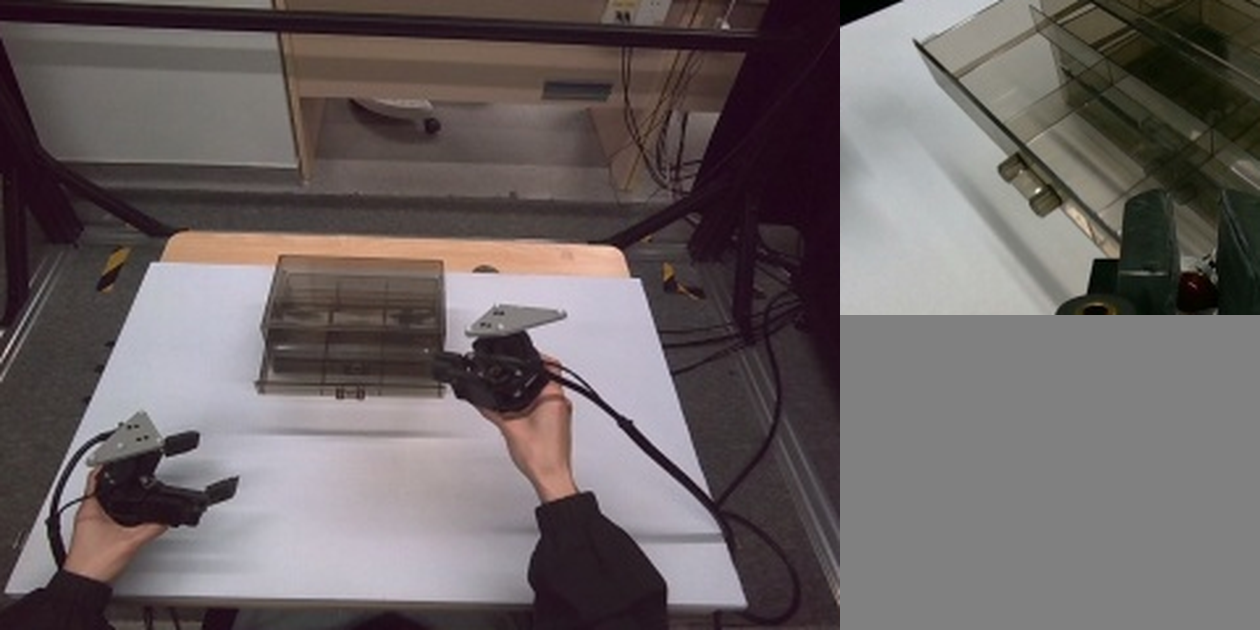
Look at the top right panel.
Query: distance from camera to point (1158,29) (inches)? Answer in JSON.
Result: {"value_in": 9.1}
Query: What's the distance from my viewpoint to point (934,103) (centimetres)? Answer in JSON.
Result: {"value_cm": 41.2}
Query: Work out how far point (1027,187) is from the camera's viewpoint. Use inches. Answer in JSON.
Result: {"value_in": 8.4}
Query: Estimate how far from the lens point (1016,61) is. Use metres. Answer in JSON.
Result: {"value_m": 0.321}
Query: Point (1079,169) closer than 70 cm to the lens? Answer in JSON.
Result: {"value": true}
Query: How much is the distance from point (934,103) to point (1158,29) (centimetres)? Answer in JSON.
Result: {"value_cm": 22.6}
